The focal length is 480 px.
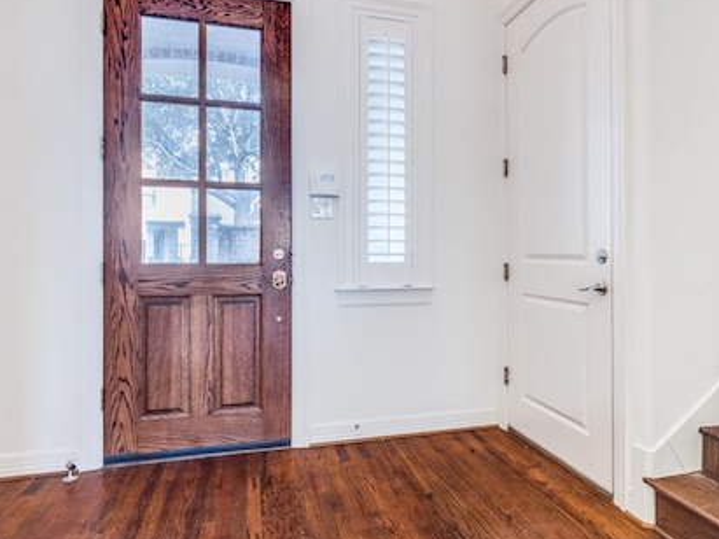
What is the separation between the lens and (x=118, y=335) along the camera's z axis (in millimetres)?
2345

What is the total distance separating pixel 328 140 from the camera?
8.17 feet

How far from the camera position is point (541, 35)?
2.26m

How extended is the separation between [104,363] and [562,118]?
242cm

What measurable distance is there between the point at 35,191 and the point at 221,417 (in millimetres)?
1355

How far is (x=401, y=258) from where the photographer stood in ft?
8.53

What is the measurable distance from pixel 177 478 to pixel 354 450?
82cm

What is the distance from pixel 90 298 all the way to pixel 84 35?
1.22 metres

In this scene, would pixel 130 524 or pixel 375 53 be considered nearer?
pixel 130 524

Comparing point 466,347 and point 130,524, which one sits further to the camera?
point 466,347

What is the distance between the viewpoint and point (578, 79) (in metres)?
2.01

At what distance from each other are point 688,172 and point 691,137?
132 millimetres

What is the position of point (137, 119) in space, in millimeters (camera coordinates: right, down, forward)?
(-1054, -722, 2330)

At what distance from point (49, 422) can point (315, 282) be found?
135cm

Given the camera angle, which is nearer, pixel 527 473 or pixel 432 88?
pixel 527 473

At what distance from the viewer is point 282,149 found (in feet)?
8.06

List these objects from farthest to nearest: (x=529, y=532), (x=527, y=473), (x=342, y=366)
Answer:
(x=342, y=366)
(x=527, y=473)
(x=529, y=532)

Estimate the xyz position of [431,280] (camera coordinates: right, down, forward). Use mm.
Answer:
(409, 58, 2646)

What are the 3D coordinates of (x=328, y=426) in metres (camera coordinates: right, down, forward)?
(-0.15, 0.81, 2.55)

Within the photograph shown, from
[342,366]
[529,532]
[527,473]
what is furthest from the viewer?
[342,366]

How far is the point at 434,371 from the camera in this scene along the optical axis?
268 cm

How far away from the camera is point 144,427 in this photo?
2.38 meters

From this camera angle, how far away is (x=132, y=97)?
7.61ft
